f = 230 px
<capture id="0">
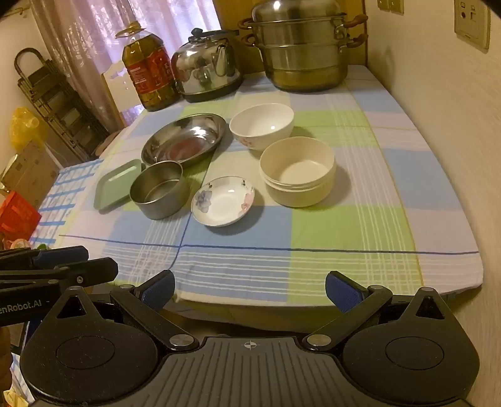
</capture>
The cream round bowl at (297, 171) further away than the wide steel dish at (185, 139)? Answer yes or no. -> No
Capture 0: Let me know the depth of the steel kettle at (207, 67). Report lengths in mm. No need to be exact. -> 610 millimeters
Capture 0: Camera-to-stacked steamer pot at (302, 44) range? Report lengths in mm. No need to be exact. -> 458 millimeters
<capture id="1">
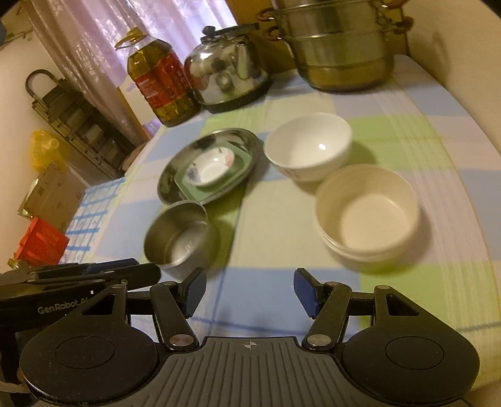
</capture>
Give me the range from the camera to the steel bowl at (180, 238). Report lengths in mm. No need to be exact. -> 379 millimeters
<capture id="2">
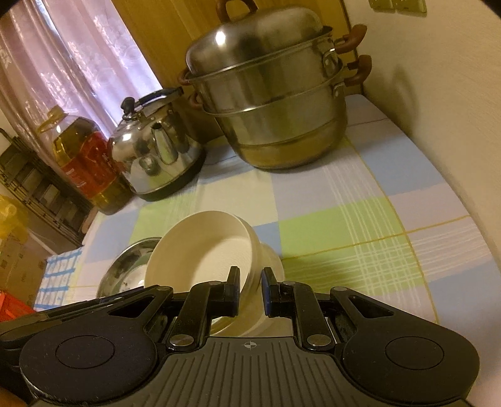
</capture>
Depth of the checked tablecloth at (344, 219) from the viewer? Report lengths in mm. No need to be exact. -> 322 millimeters
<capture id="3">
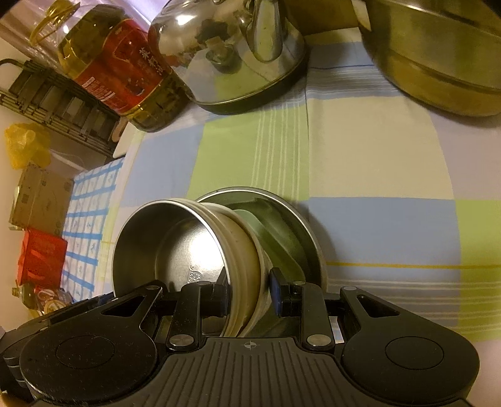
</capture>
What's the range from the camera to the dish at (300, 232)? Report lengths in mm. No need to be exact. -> 227 millimeters
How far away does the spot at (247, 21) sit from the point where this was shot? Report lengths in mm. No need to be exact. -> 205 millimeters
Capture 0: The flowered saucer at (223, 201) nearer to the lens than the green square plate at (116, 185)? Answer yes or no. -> Yes
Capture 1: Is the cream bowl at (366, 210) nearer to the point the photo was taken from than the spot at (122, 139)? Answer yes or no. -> Yes
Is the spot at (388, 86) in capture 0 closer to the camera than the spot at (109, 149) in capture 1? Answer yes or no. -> Yes
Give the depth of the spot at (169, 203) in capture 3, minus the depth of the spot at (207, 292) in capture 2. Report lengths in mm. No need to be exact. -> 47 millimeters
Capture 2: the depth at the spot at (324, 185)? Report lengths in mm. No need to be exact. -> 379 millimeters
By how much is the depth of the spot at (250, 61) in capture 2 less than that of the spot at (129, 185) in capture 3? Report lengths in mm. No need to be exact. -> 142 millimeters
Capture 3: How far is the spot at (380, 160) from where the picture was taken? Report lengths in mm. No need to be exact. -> 230 millimeters
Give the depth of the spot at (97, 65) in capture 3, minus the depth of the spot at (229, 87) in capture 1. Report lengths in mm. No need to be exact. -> -291 millimeters
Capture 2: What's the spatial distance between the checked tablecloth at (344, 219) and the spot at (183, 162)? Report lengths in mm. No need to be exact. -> 372 millimeters
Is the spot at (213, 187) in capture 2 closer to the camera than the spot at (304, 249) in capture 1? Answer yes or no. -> No
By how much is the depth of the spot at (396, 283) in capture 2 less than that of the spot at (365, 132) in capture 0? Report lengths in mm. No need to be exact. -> 195 millimeters
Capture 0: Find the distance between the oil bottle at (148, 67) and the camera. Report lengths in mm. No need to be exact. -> 618 millimeters
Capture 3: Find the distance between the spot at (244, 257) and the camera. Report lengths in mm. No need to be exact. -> 126 millimeters
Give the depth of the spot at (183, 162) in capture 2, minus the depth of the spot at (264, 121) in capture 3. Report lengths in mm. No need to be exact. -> 194 millimeters
